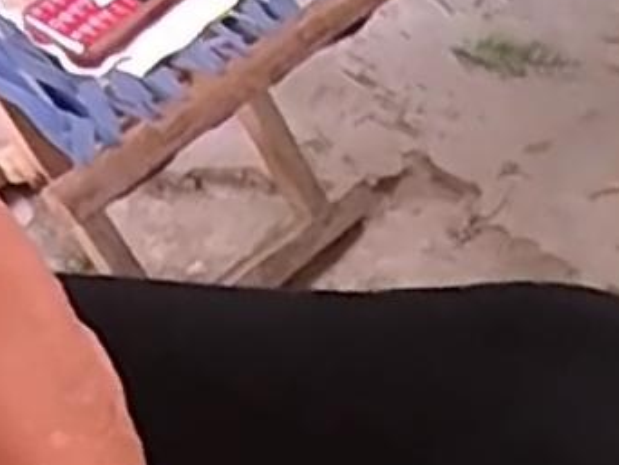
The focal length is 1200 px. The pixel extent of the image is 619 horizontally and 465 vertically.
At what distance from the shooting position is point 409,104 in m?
0.978

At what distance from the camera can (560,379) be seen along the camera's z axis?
315mm

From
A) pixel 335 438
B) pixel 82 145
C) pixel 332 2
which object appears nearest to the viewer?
pixel 335 438

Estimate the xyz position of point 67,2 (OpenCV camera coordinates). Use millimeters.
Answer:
(-140, -133, 703)

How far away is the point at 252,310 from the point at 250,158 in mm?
582

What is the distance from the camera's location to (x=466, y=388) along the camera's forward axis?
0.323 meters

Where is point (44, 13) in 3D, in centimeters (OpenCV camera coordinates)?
(-15.2, -12.6, 70.0)

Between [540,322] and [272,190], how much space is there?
617mm

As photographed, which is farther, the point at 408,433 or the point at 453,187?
the point at 453,187

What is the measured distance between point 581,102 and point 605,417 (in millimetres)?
712

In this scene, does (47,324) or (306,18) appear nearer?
(47,324)

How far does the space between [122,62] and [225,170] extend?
259 millimetres

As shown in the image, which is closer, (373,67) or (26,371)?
(26,371)

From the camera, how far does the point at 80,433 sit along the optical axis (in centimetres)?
30.2

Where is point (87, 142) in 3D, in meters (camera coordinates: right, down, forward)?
(-0.120, -0.049, 0.655)

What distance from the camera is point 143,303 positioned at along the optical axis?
0.366 meters

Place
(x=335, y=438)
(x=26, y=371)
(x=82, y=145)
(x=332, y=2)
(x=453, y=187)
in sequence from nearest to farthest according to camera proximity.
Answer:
(x=26, y=371) < (x=335, y=438) < (x=82, y=145) < (x=332, y=2) < (x=453, y=187)

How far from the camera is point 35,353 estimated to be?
0.305 metres

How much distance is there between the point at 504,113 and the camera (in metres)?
0.975

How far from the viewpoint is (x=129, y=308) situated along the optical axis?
366 millimetres

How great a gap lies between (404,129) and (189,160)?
0.174 metres

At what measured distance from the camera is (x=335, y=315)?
35.0 cm
